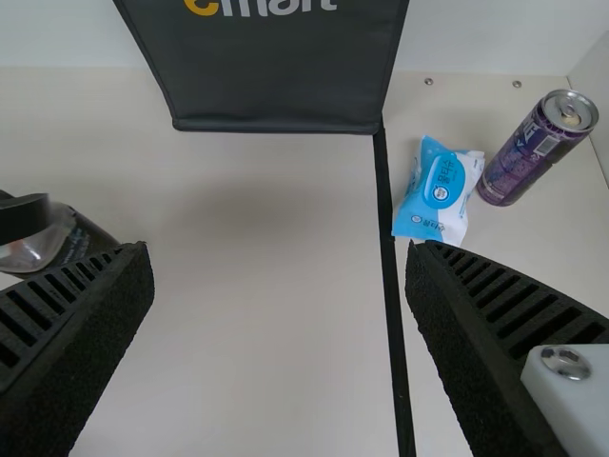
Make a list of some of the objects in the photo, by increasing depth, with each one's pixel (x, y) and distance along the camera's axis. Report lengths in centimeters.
- purple soda can: [562, 119]; 36.3 cm
- black emart bag: [283, 66]; 43.6 cm
- blue and white packet: [442, 181]; 44.2 cm

